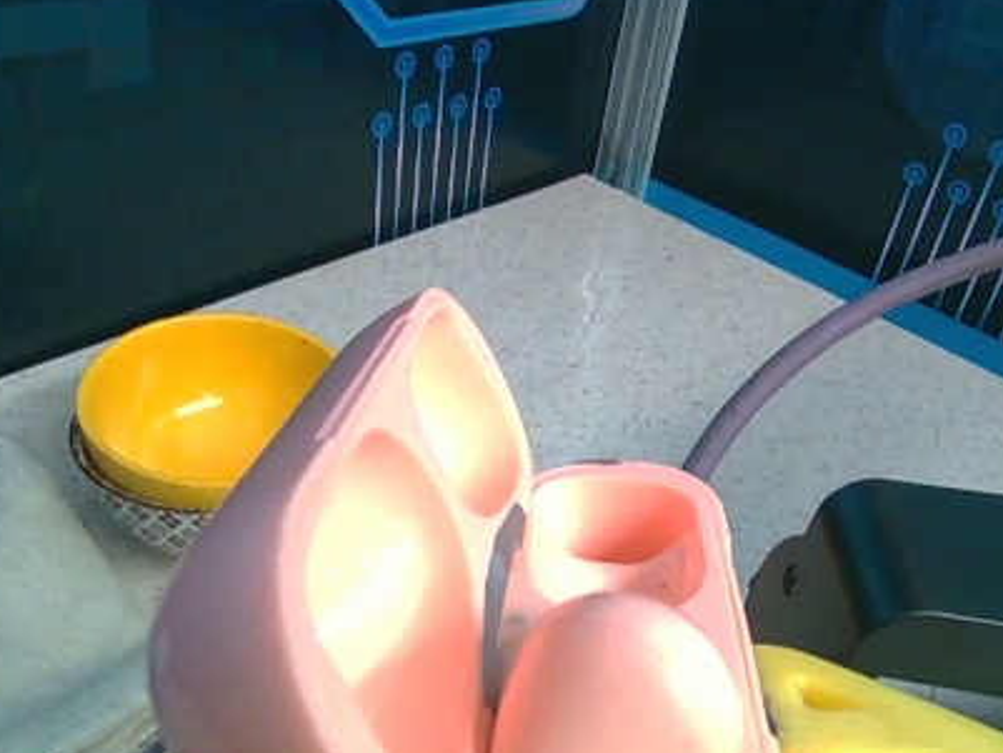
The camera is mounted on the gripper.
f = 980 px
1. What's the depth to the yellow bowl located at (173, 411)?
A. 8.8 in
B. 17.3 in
B.
